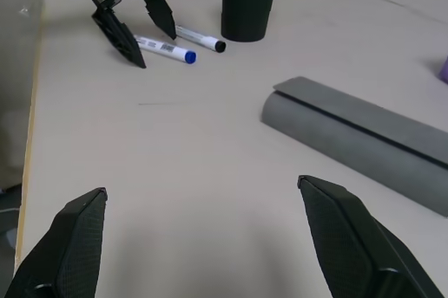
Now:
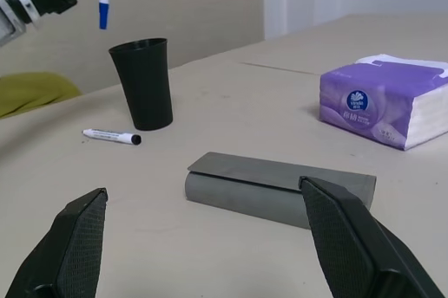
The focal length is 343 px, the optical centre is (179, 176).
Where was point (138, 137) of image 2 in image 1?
[223, 44]
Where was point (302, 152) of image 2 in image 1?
[406, 107]
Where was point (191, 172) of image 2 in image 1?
[276, 92]
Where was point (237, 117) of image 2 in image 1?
[339, 50]
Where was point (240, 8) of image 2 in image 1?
out of view
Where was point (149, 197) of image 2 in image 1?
[221, 108]
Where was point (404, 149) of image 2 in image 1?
out of view
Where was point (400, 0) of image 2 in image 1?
out of view
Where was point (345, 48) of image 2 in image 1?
out of view
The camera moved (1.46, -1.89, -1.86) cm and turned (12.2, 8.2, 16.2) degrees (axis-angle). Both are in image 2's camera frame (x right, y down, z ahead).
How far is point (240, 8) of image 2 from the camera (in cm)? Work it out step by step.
In image 1: out of view, so can't triangulate
Depth by eye: about 145.6 cm
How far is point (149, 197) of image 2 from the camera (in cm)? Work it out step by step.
In image 1: (221, 108)
Lens distortion: small
With the camera's turn undone = (221, 108) rotated by (-12.2, -8.2, -16.2) degrees = (162, 179)
Disparity in y = 179 - 197 = -18 px
Pixels from centre = 179 - 176 = 3 px
Depth = (focal length * move down - pixels from centre * move ahead) / disparity = (343 * (-1.89) - 3 * (-1.86)) / (-18) = (-648.27 - (-5.58)) / (-18) = -642.69 / (-18) = 35.7 cm
